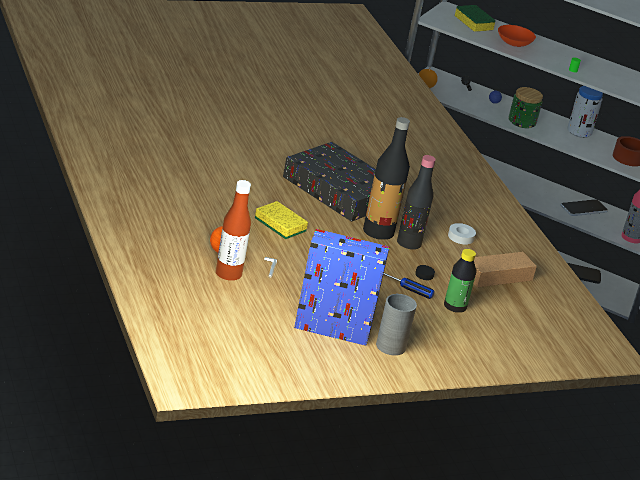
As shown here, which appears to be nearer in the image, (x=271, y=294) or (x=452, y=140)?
(x=271, y=294)

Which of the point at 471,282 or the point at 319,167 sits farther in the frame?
the point at 319,167

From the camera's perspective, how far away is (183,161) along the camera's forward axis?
391.2cm

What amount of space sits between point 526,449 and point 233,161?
109.3cm

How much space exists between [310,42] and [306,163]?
32.74 inches

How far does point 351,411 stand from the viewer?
4204 mm

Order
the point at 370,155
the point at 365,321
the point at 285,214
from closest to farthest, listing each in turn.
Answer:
1. the point at 365,321
2. the point at 285,214
3. the point at 370,155

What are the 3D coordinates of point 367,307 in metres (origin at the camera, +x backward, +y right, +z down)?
(-3.330, 0.100, 0.141)

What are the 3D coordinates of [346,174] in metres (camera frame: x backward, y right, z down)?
(-3.877, 0.065, -0.160)

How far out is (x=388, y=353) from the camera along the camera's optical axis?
336.6 cm

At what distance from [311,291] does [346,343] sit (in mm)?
140

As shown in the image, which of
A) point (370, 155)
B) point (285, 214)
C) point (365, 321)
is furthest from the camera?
point (370, 155)

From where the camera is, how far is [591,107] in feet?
15.475

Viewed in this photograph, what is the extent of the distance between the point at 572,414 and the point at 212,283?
1334mm

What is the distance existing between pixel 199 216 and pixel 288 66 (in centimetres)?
89.3

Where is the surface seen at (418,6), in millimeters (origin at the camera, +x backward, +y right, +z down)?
(-4711, 292, -692)

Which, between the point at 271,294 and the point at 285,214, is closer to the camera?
the point at 271,294

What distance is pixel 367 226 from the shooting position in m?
3.759

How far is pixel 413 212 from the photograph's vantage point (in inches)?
145.40

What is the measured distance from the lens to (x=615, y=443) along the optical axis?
4.282 metres

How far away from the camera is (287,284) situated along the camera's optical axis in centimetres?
352.9

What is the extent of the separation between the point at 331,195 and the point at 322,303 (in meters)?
0.538

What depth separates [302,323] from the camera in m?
3.380
